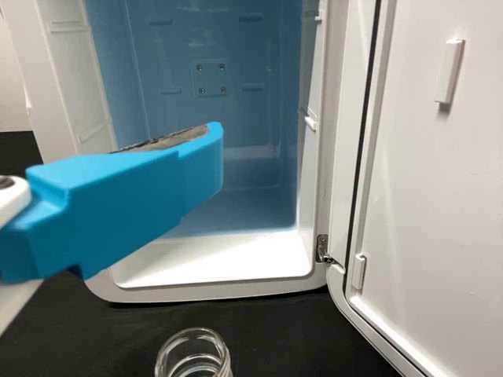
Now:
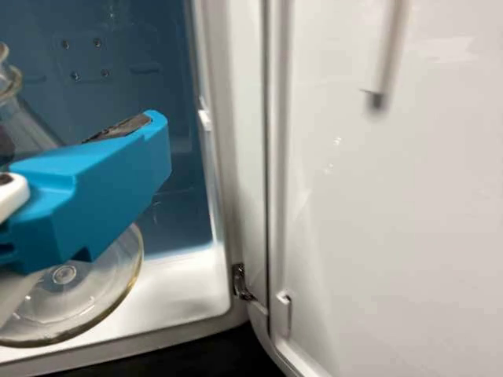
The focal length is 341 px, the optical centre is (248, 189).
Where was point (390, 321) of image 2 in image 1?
[445, 264]
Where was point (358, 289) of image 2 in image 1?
[423, 243]
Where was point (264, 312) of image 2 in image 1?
[341, 272]
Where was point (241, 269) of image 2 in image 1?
[324, 240]
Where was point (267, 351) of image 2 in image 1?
[339, 306]
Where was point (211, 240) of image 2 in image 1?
[293, 224]
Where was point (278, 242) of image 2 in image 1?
[361, 213]
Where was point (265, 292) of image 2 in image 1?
[345, 254]
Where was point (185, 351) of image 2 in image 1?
[273, 301]
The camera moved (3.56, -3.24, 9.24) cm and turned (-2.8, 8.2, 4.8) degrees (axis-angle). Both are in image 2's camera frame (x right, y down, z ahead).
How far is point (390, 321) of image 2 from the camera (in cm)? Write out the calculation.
Same point in image 1: (445, 264)
Lens distortion: small
Corrected for the turn = (445, 264) rotated by (2.8, -8.2, -4.8) degrees = (388, 229)
Parallax in y = 229 - 321 = -92 px
Pixels from centre = 229 - 189 = 40 px
Depth = (focal length * move down - pixels from centre * move ahead) / parallax = (341 * (-3.24) - 40 * 9.24) / (-92) = (-1104.84 - 369.6) / (-92) = -1474.44 / (-92) = 16.0 cm
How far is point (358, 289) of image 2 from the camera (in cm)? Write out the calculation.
Same point in image 1: (423, 243)
Lens distortion: small
Corrected for the turn = (423, 243) rotated by (2.8, -8.2, -4.8) degrees = (367, 211)
Parallax in y = 211 - 289 = -78 px
Pixels from centre = 211 - 189 = 22 px
Depth = (focal length * move down - pixels from centre * move ahead) / parallax = (341 * (-3.24) - 22 * 9.24) / (-78) = (-1104.84 - 203.28) / (-78) = -1308.12 / (-78) = 16.8 cm
